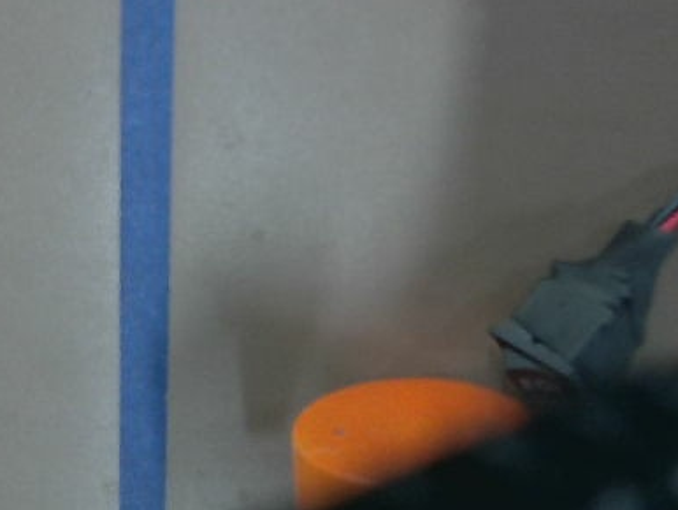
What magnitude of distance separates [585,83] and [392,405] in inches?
2.88

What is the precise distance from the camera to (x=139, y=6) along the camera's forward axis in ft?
0.53

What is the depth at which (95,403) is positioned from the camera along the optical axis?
17.7 centimetres

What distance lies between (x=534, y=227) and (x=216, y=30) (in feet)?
0.24

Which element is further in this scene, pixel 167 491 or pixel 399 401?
pixel 167 491

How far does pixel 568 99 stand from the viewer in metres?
0.16

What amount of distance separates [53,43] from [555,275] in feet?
0.35

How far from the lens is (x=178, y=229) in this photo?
0.554ft

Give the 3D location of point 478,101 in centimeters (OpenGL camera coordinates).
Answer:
(2.8, 3.0, -16.1)

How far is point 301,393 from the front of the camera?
6.87 inches

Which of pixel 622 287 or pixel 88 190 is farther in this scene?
pixel 88 190

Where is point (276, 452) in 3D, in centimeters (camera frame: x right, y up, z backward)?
(-1.4, -4.3, -17.8)

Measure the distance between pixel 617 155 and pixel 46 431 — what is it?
13.4cm

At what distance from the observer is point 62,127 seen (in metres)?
0.17

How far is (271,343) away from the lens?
0.17 meters

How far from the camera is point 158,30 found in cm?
16.1

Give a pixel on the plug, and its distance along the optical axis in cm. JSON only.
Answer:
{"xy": [585, 326], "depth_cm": 14.7}
